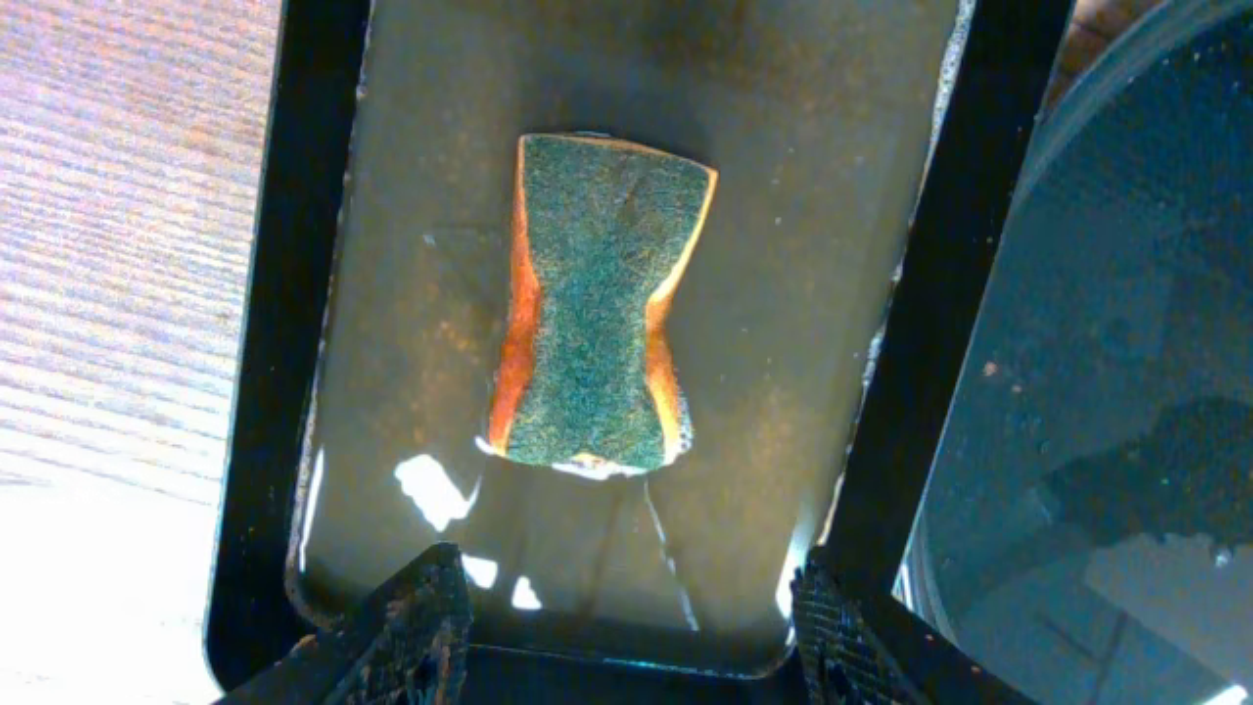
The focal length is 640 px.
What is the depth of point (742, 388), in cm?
21.1
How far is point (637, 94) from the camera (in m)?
0.19
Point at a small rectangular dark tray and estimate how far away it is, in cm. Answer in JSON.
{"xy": [392, 234], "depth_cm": 18.7}
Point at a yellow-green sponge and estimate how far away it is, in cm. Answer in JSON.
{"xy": [594, 304], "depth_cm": 17.0}
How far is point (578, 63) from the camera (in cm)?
18.5
